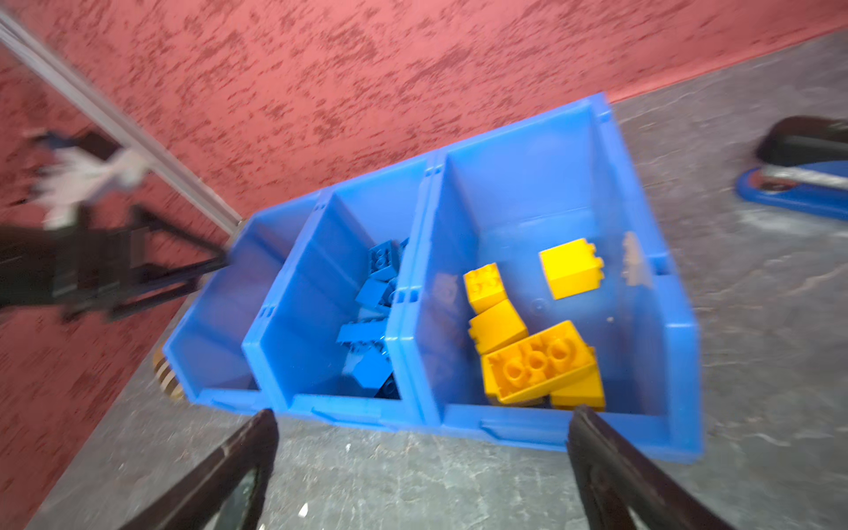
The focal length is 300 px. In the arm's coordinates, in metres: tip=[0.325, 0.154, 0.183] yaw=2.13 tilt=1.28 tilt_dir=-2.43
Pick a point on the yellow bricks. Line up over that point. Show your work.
Yellow bricks: pixel (537, 362)
Going straight down, the gripper lands at: (533, 508)
Gap right in the picture ~ 0.031 m
Gap up in the picture ~ 0.067 m
Picture right, in the arm's axes = (cos(yaw), sin(yaw)) = (cos(2.13), sin(2.13)) = (-0.531, 0.848)
Picture up, in the arm's axes = (-sin(yaw), cos(yaw)) = (-0.848, -0.531)
Move = gap right * picture right + gap up * picture up = 0.031 * (-0.531, 0.848) + 0.067 * (-0.848, -0.531) = (-0.073, -0.009) m
New position = tip + move = (0.325, 0.154) + (-0.073, -0.009) = (0.252, 0.145) m
Distance to move = sqrt((-0.073)**2 + (-0.009)**2) = 0.074 m
Lined up already (within 0.02 m)? 0.074 >= 0.02, so no
